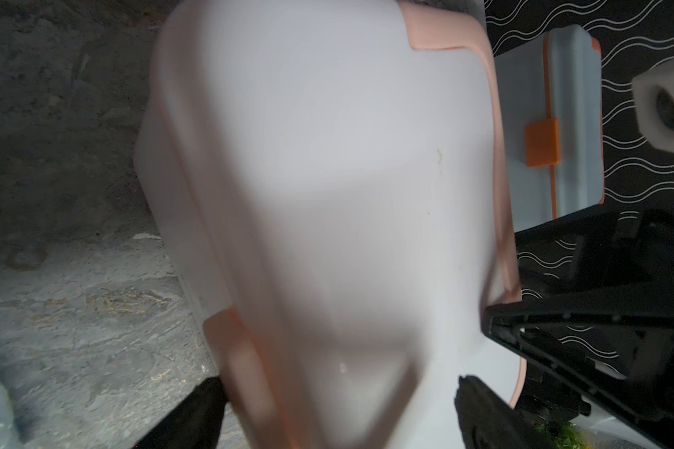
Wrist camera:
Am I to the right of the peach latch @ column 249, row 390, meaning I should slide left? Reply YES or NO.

YES.

